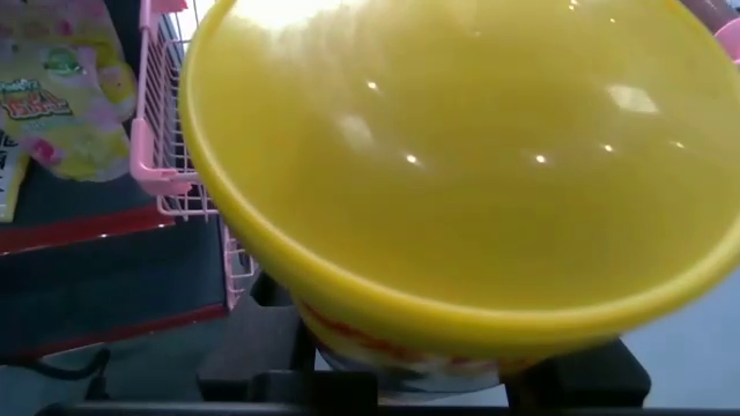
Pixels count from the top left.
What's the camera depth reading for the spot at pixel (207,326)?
Roughly 967 mm.

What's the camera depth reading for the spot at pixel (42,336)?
Roughly 833 mm.

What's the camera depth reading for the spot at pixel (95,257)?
Roughly 907 mm.

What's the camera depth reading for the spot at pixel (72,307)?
Roughly 861 mm.

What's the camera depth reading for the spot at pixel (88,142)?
Roughly 525 mm.

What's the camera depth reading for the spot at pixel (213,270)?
Roughly 942 mm.

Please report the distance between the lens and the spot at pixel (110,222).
Roughly 573 mm.

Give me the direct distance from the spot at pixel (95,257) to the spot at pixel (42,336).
Roughly 193 mm.

